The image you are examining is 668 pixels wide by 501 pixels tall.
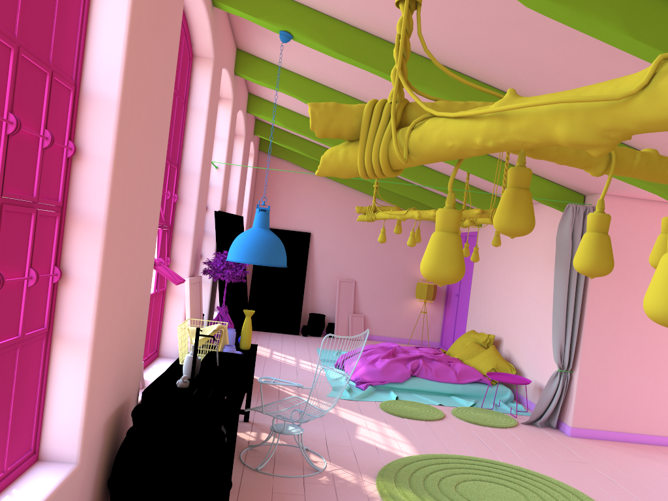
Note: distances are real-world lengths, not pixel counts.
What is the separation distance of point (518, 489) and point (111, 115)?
4309 millimetres

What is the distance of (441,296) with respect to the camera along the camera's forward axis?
12920 mm

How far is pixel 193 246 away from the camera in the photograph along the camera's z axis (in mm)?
5408

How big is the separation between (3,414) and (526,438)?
573 centimetres

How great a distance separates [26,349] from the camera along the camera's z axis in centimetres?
257

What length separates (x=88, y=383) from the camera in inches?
111

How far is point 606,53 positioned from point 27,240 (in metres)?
3.60

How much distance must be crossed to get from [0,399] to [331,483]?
2964 mm

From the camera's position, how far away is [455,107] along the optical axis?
55.6 inches

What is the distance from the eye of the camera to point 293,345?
10980 mm

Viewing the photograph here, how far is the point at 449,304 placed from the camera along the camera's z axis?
41.3 ft

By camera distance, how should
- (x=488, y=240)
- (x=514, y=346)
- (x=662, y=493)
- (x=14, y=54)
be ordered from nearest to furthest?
1. (x=14, y=54)
2. (x=662, y=493)
3. (x=514, y=346)
4. (x=488, y=240)

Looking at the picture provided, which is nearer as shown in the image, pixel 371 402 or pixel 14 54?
pixel 14 54

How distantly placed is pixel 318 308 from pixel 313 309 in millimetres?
116

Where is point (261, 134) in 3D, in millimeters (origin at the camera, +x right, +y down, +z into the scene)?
(-1343, -2261, 10681)

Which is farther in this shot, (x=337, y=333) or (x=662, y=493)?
(x=337, y=333)

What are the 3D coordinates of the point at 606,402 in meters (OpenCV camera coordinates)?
(3.28, 1.74, 6.96)

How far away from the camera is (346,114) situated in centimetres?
142

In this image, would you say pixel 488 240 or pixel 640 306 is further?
pixel 488 240

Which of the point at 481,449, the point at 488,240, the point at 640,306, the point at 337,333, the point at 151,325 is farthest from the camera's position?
the point at 337,333

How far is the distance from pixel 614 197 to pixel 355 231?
21.3ft

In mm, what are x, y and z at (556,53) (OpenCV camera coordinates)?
(1558, -1426, 4057)

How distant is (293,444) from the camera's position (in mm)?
5514
